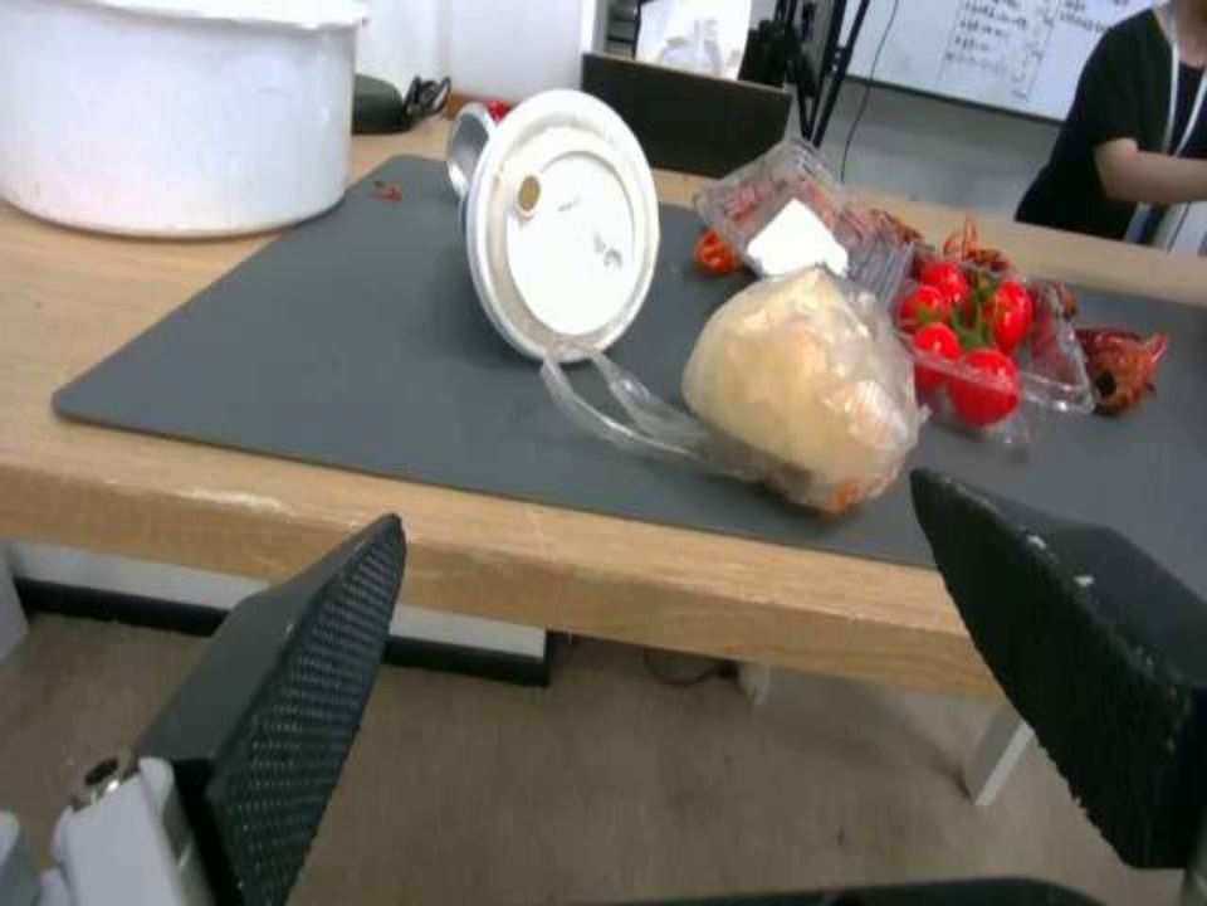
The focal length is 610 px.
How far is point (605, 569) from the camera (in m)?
0.196
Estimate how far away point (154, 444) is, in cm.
20.8
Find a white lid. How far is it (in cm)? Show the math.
Location: (563, 199)
Edges: (467, 224), (658, 224)
Size in pixels = 658 - 467 = 191 px
True size ≈ 8.7 cm
Distance from the camera = focal length · true size / size in pixels = 610 · 8.7 / 191 = 27.8 cm
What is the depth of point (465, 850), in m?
0.879
